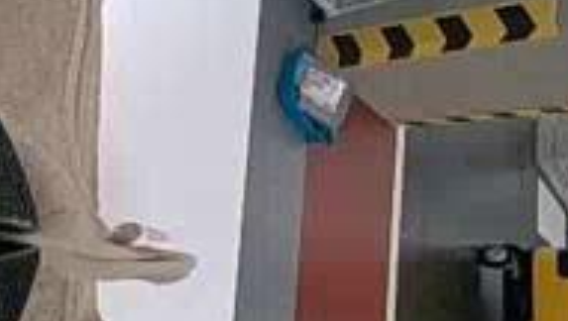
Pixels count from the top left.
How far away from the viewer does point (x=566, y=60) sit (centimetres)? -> Around 222.1 cm
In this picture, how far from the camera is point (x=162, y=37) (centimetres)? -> Around 43.3 cm
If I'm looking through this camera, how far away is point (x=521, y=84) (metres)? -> Around 2.441 m
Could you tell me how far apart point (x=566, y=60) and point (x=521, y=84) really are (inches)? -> Around 9.3 in
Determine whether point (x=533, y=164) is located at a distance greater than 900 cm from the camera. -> No
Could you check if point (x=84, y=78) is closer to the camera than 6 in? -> No
